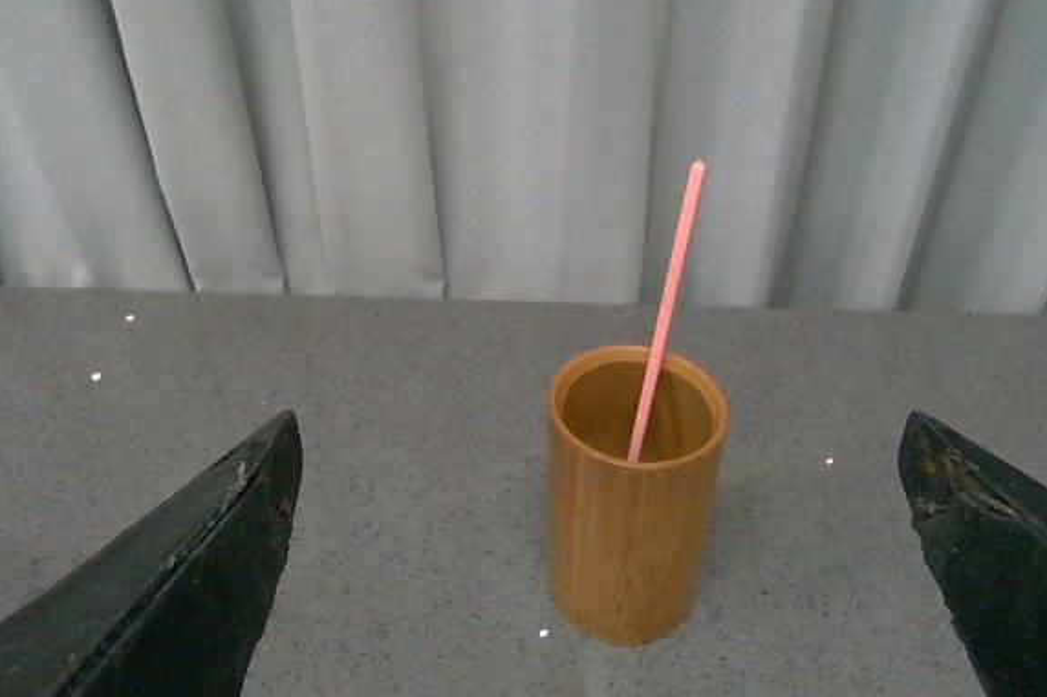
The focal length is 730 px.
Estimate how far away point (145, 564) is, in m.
0.07
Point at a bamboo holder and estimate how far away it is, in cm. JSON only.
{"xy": [628, 522], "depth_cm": 31.7}
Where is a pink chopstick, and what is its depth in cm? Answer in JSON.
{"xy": [694, 189], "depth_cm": 34.8}
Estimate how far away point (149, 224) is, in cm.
61.1
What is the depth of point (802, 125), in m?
0.57
